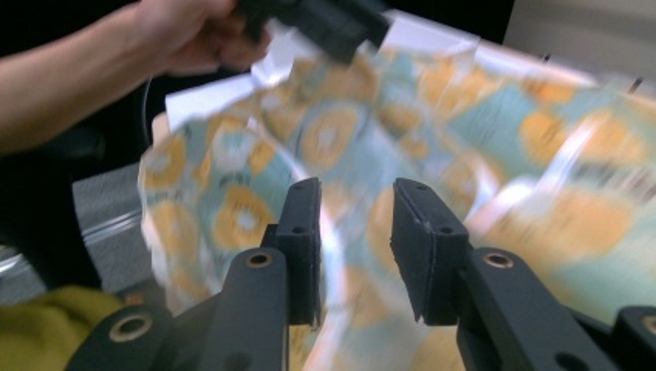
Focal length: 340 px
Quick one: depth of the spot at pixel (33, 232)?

0.419 metres.

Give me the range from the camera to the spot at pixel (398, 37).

0.483 metres.

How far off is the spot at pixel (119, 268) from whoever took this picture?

1.261 metres.

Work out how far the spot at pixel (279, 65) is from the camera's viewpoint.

0.575 metres.

